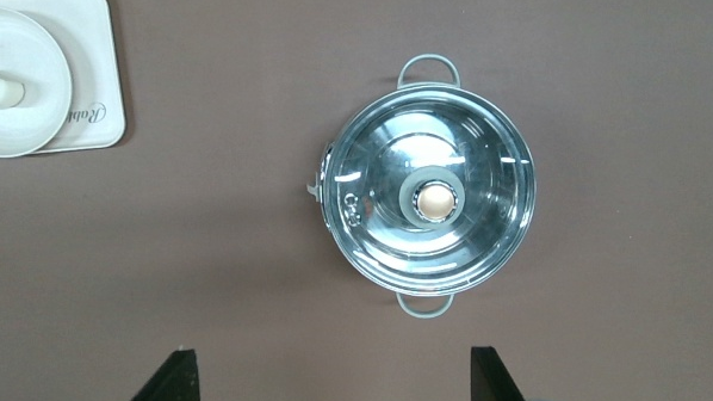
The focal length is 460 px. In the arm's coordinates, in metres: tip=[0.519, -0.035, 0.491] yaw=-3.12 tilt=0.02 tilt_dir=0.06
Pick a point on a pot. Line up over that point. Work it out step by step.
Pot: at (429, 198)
Going straight down, the gripper lands at: (362, 194)
Gap right in the image ≈ 0.072 m
Gap up in the image ≈ 0.011 m
Image right, in the arm's axes = (cos(yaw), sin(yaw)) = (cos(-3.12), sin(-3.12)) = (-1.000, -0.022)
Image up, in the arm's axes = (-sin(yaw), cos(yaw)) = (0.022, -1.000)
Move = gap right × image right + gap up × image up = 0.072 × (-1.000, -0.022) + 0.011 × (0.022, -1.000) = (-0.072, -0.013) m
Target = tip + move = (0.519, -0.035) + (-0.072, -0.013) = (0.447, -0.048) m
Distance to move = √((-0.072)² + (-0.013)²) = 0.073 m
Lined up to begin with (within 0.02 m)? 0.073 ≥ 0.02, so no
